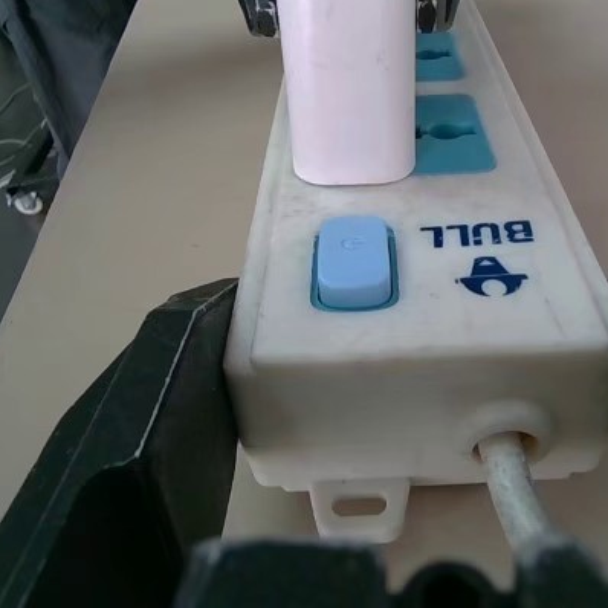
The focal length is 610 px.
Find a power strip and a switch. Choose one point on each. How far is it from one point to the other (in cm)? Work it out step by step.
Power strip: pixel (495, 332), depth ≈ 8.1 cm
Switch: pixel (353, 260), depth ≈ 8.9 cm
Gap across the image ≈ 2.1 cm
Depth gap = 8.9 - 8.1 = 0.8 cm
Total distance = √(gap across the image² + depth gap²) = √(2.1² + 0.8²) = 2.2 cm
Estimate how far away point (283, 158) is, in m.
0.118
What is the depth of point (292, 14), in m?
0.093
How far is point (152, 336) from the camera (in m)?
0.074
